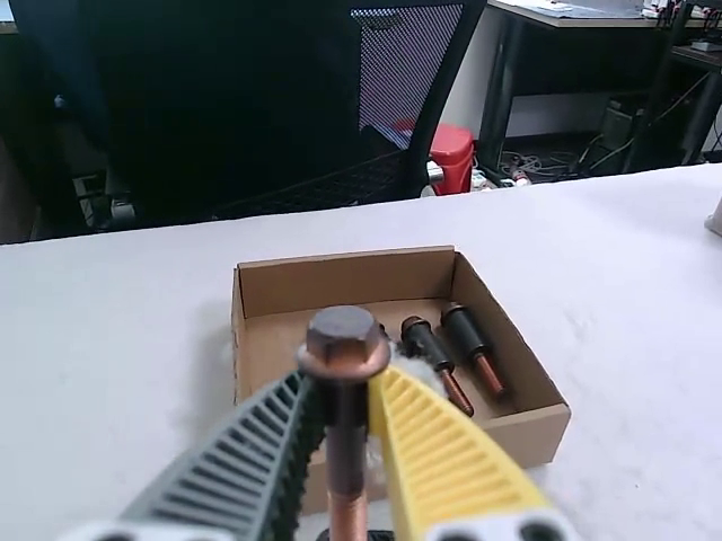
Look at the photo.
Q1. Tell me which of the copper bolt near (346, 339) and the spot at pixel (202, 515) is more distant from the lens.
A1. The copper bolt near (346, 339)

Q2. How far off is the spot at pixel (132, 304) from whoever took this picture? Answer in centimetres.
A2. About 36.5 centimeters

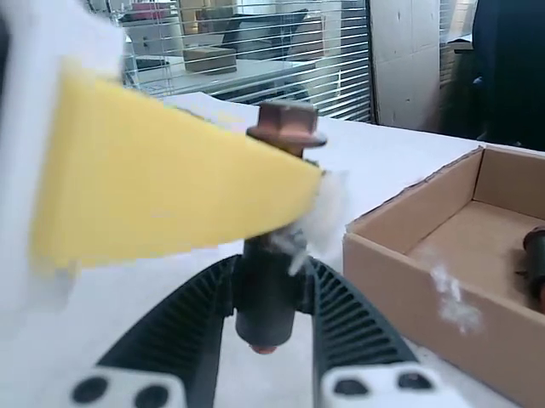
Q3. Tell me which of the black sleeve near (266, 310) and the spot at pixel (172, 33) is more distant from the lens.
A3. The spot at pixel (172, 33)

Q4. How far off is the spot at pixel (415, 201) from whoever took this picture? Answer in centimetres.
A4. About 22.6 centimeters

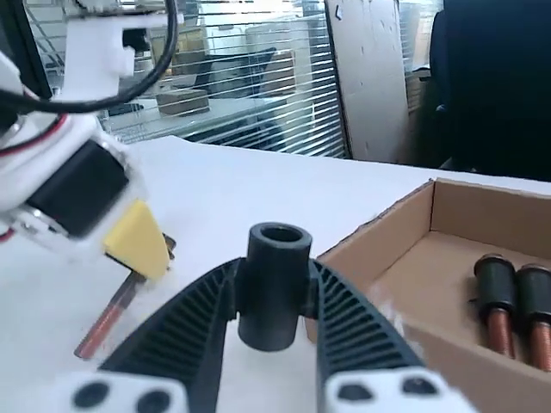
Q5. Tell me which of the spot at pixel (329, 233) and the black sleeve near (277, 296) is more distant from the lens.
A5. The spot at pixel (329, 233)

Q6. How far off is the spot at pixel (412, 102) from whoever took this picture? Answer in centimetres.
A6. About 157.5 centimeters

